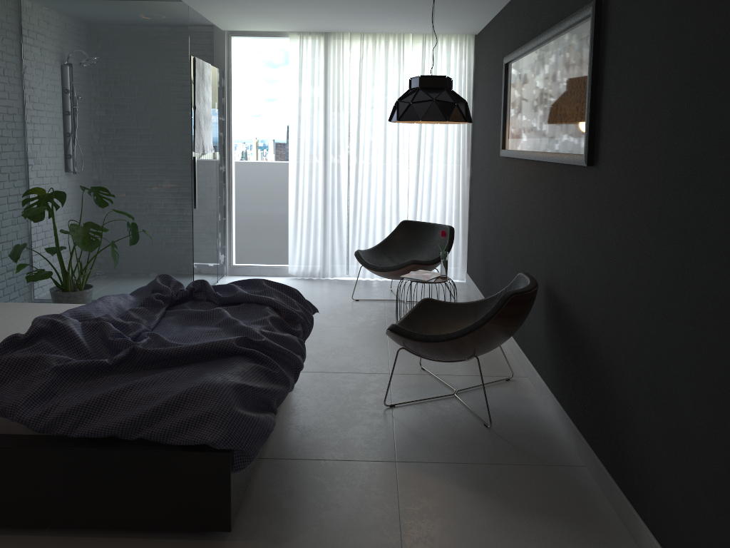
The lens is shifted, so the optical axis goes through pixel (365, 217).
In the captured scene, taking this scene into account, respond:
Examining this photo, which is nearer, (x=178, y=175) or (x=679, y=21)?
(x=679, y=21)

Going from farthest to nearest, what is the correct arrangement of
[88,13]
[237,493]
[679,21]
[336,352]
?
[88,13] → [336,352] → [237,493] → [679,21]

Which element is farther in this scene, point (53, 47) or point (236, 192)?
point (236, 192)

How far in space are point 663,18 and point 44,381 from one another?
101 inches

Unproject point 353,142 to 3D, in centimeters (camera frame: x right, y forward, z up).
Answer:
(-12, 639, 76)

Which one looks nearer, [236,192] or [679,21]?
[679,21]

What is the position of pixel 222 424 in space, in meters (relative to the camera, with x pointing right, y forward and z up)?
(-0.50, 2.22, -0.73)

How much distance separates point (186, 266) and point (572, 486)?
3.71 m

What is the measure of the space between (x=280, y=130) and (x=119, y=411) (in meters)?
4.49

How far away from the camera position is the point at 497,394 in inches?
142

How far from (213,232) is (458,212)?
2435mm

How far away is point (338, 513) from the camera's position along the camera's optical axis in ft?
7.98

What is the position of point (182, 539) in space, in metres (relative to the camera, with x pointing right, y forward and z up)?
(-0.65, 2.26, -1.15)

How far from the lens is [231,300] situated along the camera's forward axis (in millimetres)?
3269

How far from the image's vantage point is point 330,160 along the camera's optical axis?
21.1 feet

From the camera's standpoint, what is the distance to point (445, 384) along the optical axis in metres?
3.74

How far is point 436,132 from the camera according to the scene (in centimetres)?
637

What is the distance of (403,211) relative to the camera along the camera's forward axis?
646 cm

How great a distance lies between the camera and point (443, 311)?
388cm

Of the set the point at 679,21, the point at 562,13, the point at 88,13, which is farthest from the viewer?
the point at 88,13

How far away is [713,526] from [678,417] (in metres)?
0.33

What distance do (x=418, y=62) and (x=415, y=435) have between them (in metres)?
4.14

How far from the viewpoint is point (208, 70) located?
5.72 metres
